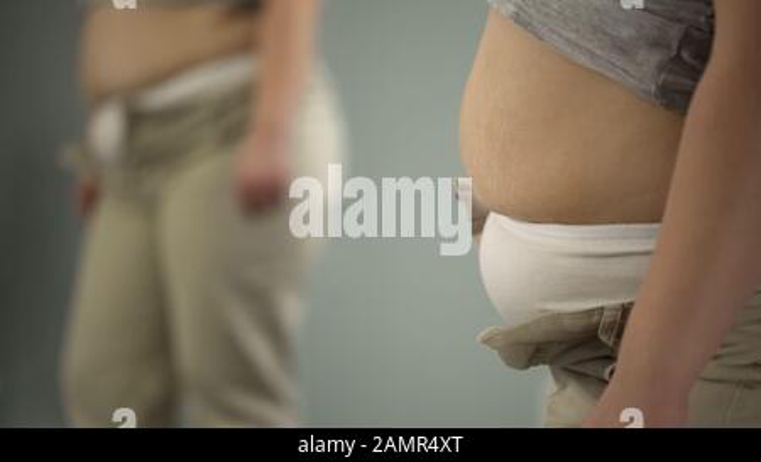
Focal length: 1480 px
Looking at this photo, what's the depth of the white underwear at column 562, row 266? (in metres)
1.44m.

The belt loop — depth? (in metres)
1.44m.

